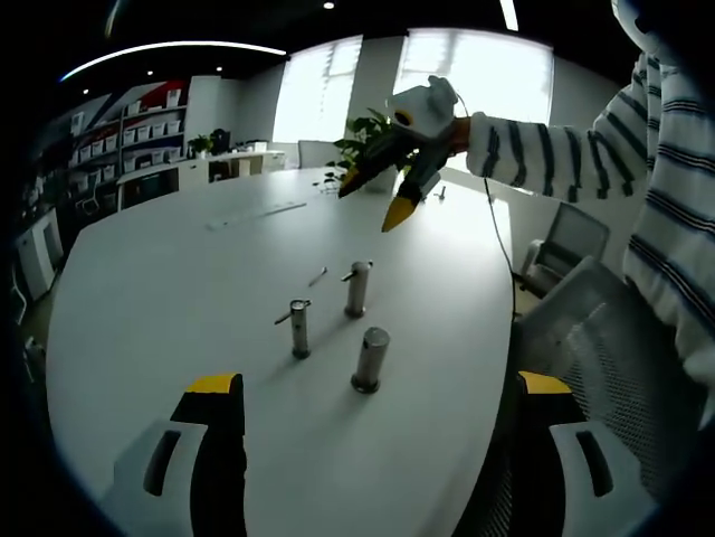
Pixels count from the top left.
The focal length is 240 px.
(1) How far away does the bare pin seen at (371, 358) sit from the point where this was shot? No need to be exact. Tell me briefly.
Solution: Estimated at 0.17 meters.
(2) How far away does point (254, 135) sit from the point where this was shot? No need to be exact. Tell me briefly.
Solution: Estimated at 3.78 meters.
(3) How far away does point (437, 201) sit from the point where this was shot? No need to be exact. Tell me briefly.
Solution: Estimated at 0.97 meters.
